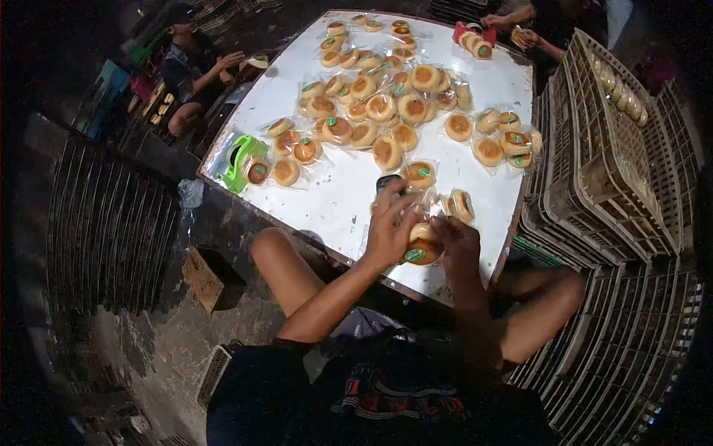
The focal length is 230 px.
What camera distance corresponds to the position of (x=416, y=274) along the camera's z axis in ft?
1.913

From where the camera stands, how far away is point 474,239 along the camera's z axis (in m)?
0.334

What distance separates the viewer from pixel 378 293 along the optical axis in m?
0.564

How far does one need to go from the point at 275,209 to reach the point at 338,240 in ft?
0.756

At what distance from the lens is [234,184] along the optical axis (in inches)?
27.15

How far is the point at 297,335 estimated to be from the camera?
35.2 cm

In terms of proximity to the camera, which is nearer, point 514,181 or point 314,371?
point 314,371

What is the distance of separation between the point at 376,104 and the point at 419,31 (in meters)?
0.538

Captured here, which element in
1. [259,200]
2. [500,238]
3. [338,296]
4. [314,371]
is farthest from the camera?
[259,200]

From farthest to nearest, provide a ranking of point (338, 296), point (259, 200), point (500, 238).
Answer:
point (259, 200) > point (500, 238) > point (338, 296)

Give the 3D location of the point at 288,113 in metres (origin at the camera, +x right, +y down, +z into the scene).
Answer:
(-0.264, -0.402, 0.726)

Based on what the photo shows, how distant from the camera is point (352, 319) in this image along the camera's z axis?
445mm

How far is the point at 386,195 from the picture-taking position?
14.83 inches

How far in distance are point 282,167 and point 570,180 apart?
2.550ft

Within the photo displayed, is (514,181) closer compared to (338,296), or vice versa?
(338,296)

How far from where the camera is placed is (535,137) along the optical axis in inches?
19.10

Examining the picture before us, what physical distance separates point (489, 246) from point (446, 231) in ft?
1.027

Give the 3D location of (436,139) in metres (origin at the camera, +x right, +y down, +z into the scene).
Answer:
(0.228, -0.259, 0.640)

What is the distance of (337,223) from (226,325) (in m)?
0.787

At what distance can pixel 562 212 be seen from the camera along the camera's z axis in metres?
0.382

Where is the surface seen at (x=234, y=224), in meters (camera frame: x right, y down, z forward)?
(-0.611, 0.001, 0.978)

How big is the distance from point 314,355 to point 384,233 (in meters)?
0.305
